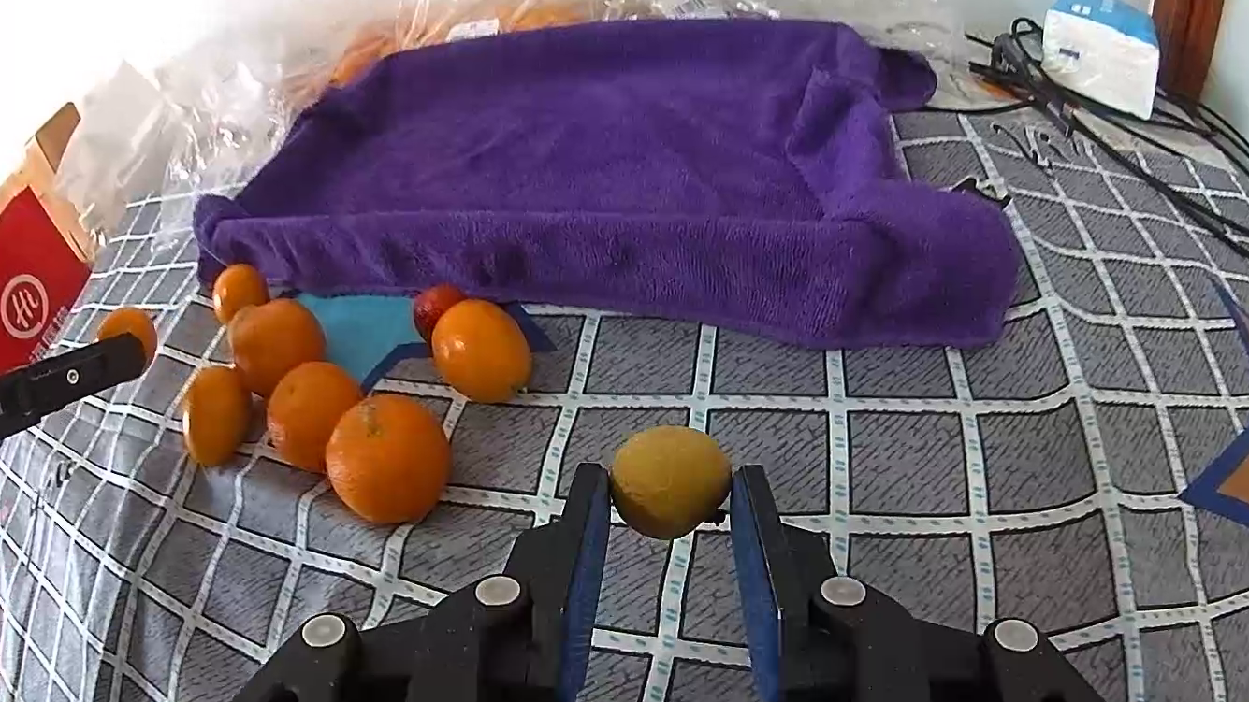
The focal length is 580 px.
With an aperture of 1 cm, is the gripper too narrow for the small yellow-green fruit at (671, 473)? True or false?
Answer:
True
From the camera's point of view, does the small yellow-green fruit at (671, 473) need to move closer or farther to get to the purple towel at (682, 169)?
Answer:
Farther
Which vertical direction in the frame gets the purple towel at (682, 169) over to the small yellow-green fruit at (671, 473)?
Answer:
Down
